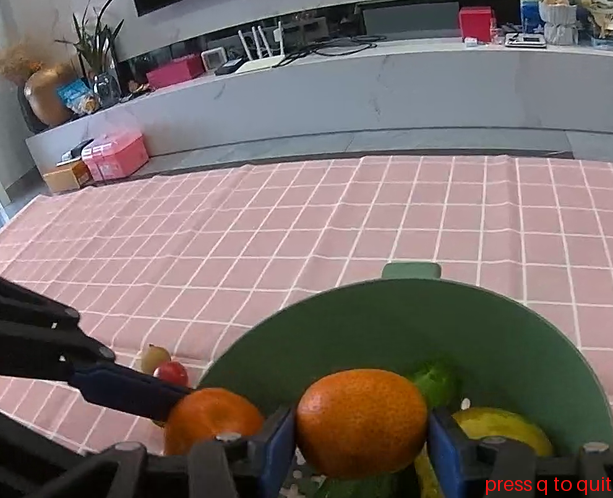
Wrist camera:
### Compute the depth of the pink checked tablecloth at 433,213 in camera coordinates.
45.0 centimetres

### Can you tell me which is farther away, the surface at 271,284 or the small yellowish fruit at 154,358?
the surface at 271,284

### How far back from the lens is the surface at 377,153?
164.4 centimetres

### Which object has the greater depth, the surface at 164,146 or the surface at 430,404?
the surface at 164,146

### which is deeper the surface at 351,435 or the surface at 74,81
the surface at 74,81

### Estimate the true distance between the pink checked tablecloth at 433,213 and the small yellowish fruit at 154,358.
29.3 centimetres

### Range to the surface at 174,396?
18.3 centimetres

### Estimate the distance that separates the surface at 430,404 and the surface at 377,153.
149.0 centimetres

